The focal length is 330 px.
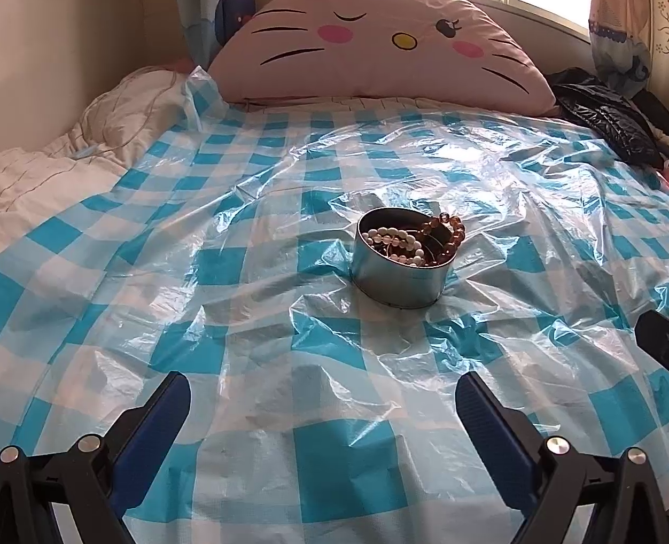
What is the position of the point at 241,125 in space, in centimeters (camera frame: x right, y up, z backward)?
(-22.3, 35.8, -72.5)

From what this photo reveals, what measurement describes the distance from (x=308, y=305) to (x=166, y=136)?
0.507 metres

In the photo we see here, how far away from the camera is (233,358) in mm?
228

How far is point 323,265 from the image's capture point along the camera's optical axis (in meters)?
0.311

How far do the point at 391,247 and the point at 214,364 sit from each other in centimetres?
18.6

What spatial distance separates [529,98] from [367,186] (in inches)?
30.54

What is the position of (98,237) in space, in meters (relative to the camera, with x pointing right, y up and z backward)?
(-0.246, 0.038, -0.278)

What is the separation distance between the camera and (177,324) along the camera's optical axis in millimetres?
247

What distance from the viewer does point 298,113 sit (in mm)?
801

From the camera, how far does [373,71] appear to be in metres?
0.803

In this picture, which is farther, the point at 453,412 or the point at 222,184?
the point at 222,184

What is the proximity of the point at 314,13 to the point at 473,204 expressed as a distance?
0.755 metres

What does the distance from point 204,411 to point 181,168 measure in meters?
0.450

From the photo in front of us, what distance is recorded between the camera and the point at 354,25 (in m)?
0.739

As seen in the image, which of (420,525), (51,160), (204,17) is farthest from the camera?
(204,17)

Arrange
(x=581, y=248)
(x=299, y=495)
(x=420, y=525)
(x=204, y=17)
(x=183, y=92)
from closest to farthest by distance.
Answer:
(x=420, y=525), (x=299, y=495), (x=581, y=248), (x=183, y=92), (x=204, y=17)

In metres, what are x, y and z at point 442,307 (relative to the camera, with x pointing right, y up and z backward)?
(0.098, -0.031, -0.286)

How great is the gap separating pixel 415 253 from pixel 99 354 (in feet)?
0.917

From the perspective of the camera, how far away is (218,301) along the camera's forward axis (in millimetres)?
277

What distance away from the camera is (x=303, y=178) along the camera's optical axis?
477 mm

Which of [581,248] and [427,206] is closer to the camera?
[581,248]

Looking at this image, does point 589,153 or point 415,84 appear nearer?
point 589,153

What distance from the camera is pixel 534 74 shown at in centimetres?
76.7
